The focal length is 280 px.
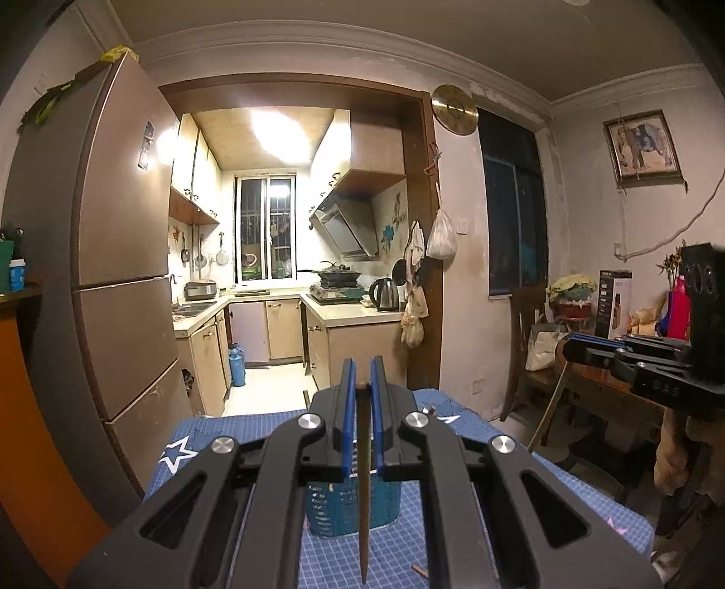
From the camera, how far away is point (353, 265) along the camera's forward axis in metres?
2.798

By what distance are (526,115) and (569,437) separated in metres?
2.395

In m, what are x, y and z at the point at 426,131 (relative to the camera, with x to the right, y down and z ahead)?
(0.352, -0.941, 1.317)

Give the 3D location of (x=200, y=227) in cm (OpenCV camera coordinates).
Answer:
(-196.2, -87.4, 284.7)

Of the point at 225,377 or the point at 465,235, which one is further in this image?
the point at 225,377

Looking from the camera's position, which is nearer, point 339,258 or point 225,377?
point 225,377

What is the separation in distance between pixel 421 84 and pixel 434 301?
4.311ft

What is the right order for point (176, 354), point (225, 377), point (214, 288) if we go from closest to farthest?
point (176, 354) < point (225, 377) < point (214, 288)

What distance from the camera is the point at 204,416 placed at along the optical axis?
1.379 m

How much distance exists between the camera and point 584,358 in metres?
0.158

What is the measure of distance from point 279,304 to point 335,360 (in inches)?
58.21

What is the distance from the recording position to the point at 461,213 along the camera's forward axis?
1.440m

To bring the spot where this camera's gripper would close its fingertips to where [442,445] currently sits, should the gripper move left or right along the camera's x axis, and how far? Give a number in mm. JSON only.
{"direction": "right", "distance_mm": 21}

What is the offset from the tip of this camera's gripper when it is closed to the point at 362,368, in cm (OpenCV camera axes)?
(-0.4, 37.6, 153.2)

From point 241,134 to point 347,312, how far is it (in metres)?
1.899

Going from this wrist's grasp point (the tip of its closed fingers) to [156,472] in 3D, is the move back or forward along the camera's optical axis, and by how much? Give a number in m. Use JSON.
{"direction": "forward", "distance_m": 0.238}

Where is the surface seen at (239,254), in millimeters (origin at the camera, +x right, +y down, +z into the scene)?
(-1541, -573, 3189)

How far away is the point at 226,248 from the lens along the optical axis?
3.019 m

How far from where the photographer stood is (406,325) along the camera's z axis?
4.968ft

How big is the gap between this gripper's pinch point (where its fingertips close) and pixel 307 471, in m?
0.069

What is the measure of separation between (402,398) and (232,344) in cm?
297.9

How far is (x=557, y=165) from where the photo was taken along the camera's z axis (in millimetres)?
1727

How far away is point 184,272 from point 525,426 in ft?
11.393

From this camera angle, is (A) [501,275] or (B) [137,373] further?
(A) [501,275]

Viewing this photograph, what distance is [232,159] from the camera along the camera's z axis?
2575 mm

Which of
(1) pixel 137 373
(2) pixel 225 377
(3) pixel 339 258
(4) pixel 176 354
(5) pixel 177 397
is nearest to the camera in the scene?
(1) pixel 137 373

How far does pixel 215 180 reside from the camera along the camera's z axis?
248.1 centimetres
